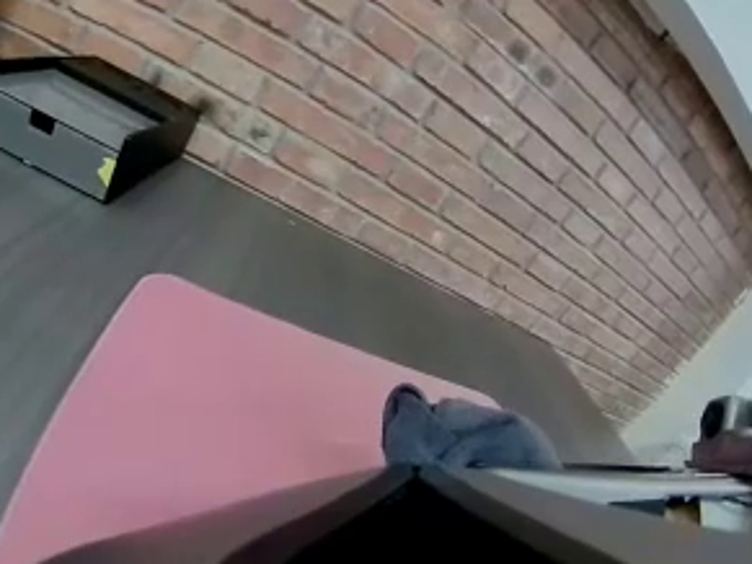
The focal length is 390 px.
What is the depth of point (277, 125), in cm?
57.9
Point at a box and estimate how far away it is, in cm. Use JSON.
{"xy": [81, 120], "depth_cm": 32.0}
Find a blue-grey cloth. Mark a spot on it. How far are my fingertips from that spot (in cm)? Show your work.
Where the fingertips would meet: pixel (436, 460), depth ≈ 11.0 cm
Blue-grey cloth: pixel (453, 433), depth ≈ 15.6 cm
Forward = object depth - fingertip depth = 15.6 - 11.0 = 4.6 cm
Right of the fingertips ≈ 1.0 cm
Down from the fingertips ≈ 1.0 cm
Distance = √(forward² + right² + down²) = √(4.6² + 1.0² + 1.0²) = 4.8 cm
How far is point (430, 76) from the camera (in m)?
0.592
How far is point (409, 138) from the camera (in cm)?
63.6
